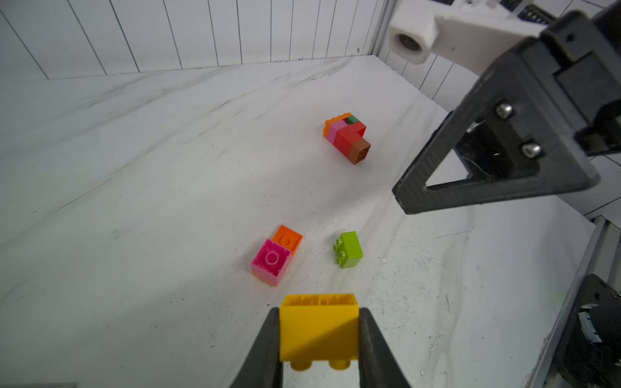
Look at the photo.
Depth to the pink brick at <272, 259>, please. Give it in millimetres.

~231 millimetres.

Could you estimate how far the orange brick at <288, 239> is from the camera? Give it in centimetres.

~26.1 centimetres.

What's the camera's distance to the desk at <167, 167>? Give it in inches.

~11.6 inches.

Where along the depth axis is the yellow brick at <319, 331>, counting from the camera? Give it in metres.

~0.081 metres.

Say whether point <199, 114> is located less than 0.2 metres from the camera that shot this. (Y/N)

N.

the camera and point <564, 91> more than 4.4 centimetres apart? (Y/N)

Y.

